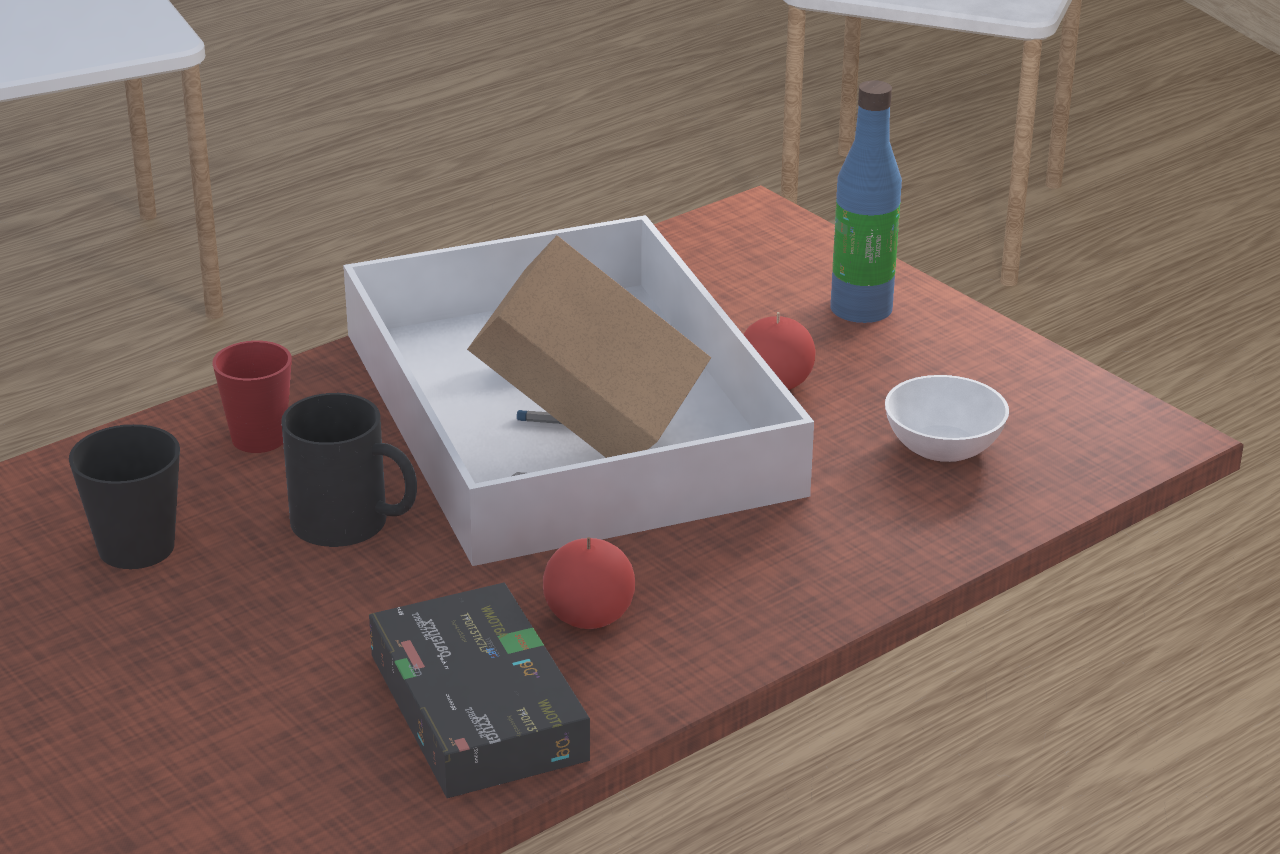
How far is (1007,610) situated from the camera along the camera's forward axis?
10.448 ft

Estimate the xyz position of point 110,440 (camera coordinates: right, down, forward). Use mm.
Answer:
(-432, 11, 1961)

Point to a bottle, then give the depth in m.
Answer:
(867,214), 2.238 m

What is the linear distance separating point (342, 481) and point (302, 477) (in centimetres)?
3.3

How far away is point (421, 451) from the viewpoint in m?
2.060

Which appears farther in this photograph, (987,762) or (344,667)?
(987,762)

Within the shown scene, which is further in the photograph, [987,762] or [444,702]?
[987,762]

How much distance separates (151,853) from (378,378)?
24.50 inches

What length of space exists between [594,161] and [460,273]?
207.9 cm

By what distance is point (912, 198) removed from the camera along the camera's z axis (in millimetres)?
4209

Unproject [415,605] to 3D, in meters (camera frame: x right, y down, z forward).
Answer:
(-0.172, 0.137, 1.841)

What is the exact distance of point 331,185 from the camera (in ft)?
13.900

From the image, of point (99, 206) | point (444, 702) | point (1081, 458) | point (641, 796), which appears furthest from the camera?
point (99, 206)

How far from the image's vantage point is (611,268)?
7.651 ft

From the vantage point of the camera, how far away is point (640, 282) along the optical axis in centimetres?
235.2

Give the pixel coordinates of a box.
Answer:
(589, 352)

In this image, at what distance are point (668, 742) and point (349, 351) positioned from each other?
0.632 metres

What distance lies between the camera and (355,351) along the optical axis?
2247 mm

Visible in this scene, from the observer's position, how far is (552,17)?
4.890 meters
